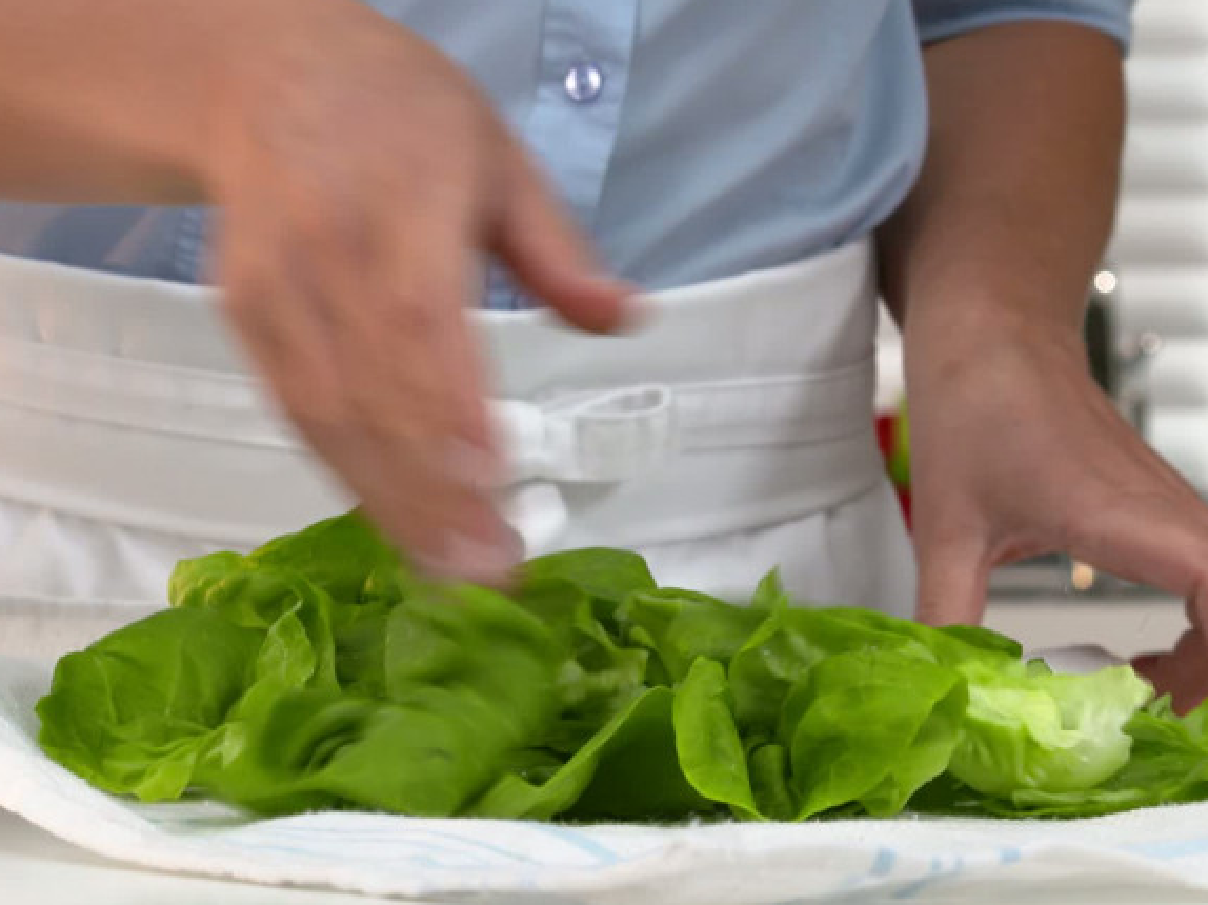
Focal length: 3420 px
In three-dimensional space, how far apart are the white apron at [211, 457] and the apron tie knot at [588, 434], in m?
0.14
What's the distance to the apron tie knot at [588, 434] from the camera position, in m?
1.26
